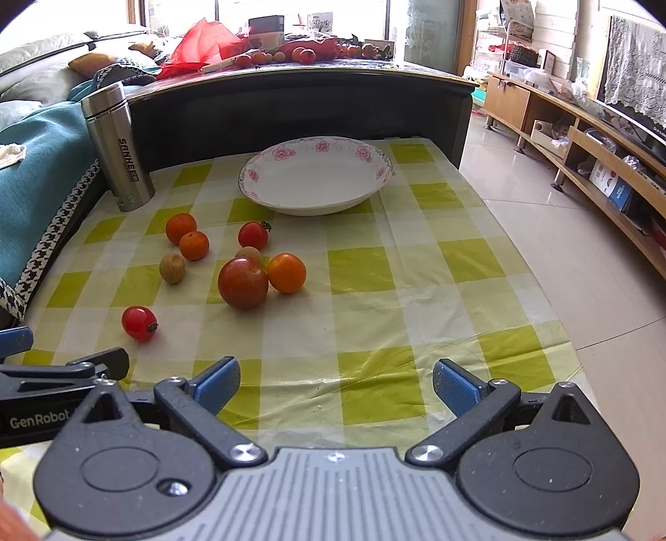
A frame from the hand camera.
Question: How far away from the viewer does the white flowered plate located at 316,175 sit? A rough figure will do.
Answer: The white flowered plate located at 316,175 sits about 38 cm away.

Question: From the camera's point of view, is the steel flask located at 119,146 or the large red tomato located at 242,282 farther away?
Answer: The steel flask, it's more distant.

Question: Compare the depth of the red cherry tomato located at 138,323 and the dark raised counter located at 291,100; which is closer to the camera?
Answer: The red cherry tomato, by the look of it.

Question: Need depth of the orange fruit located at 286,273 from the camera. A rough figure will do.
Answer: Approximately 24 cm.

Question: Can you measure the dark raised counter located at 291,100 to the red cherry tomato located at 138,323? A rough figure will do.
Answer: I'd say 36 cm.

